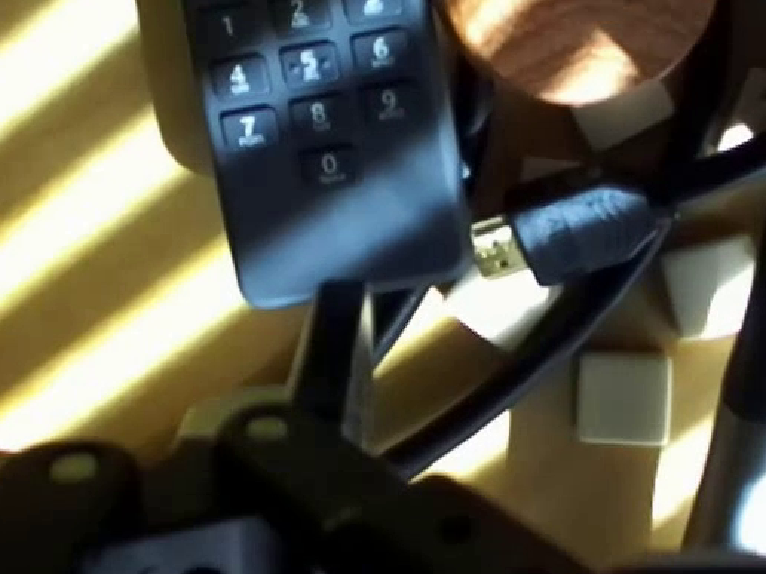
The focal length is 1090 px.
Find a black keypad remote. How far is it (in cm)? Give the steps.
Position in the image: (309, 9)
Endpoints: (203, 95), (438, 50)
Span in pixels = √((438 - 203)² + (95 - 50)²) = 239 px
True span ≈ 4.3 cm
Depth = focal length × true span / span in pixels = 1090 × 4.3 / 239 = 19.6 cm
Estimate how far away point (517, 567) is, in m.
0.087
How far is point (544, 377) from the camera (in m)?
0.211
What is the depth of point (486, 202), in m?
0.213
